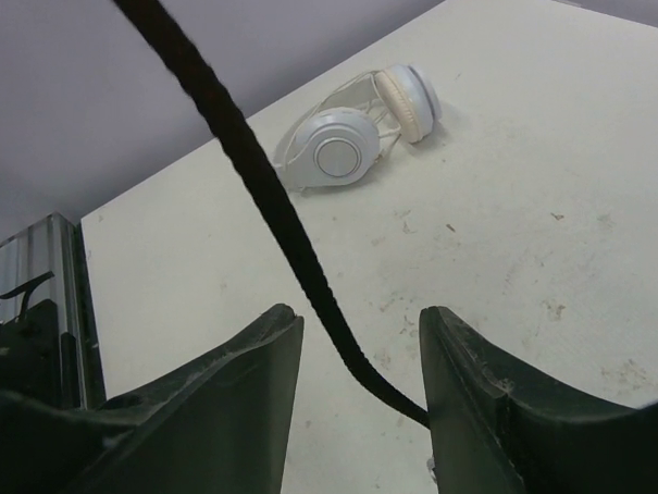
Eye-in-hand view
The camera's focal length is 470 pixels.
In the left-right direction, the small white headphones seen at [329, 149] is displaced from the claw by 3.6cm to the left.
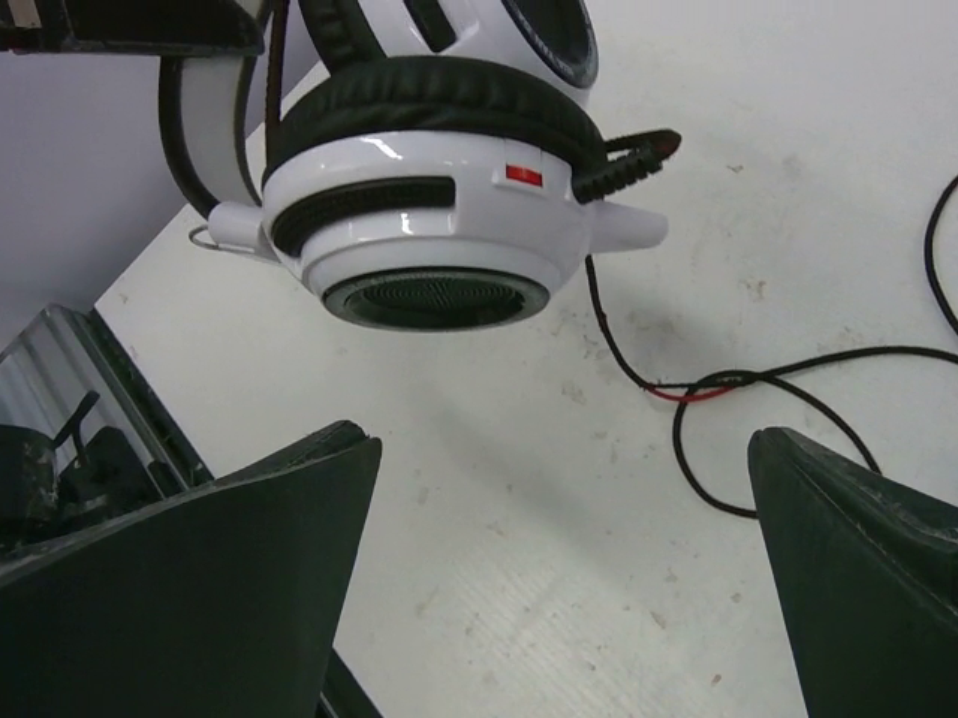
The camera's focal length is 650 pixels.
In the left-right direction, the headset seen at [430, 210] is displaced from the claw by 3.2cm to the left.
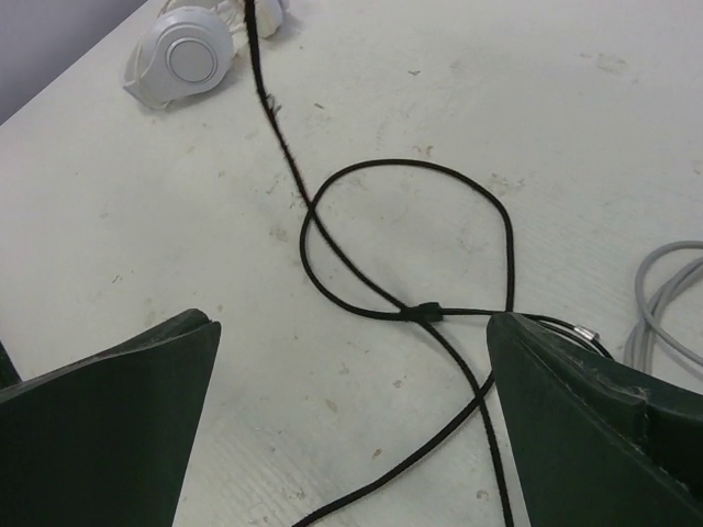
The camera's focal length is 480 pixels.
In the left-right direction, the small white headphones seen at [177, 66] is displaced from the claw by 17.6cm to the left.
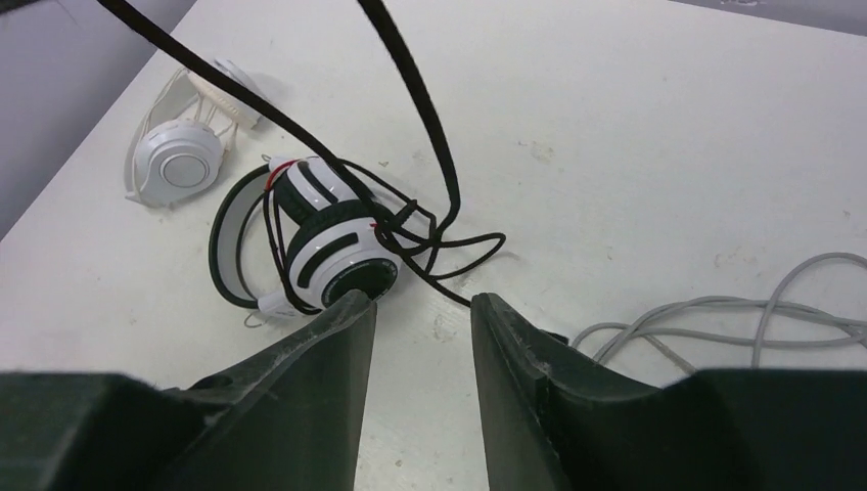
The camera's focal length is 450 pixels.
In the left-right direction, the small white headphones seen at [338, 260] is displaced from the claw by 6.5cm to the left.
